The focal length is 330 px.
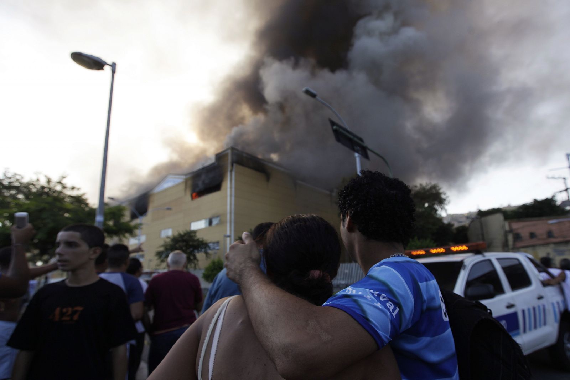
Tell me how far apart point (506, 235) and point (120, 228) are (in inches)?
1302

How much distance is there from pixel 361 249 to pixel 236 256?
492 mm

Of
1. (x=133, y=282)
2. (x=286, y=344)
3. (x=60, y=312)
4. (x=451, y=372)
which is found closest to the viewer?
(x=286, y=344)

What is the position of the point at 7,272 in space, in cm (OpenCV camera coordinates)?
(-204, 60, 244)

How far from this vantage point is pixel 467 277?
12.2 ft

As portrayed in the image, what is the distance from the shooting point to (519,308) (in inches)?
156

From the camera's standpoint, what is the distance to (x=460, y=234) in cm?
4175

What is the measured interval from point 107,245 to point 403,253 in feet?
13.7

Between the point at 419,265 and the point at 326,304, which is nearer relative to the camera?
the point at 326,304

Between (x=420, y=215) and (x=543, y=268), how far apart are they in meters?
24.7

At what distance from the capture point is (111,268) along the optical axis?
3646 mm

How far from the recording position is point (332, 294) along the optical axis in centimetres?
117

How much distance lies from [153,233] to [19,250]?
159 feet

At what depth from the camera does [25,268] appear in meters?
2.43

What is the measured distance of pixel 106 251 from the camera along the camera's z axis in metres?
3.98

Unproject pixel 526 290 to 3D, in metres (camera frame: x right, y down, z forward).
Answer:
(3.07, 1.28, 4.22)

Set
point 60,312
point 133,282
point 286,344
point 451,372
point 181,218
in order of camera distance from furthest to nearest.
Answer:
point 181,218
point 133,282
point 60,312
point 451,372
point 286,344

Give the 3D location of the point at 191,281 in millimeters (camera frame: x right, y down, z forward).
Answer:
(-1109, 1090, 3949)

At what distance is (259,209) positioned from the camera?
136 feet

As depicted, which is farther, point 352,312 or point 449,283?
point 449,283

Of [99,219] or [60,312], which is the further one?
[99,219]

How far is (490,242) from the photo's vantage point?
3506 cm

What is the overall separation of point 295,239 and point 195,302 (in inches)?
130
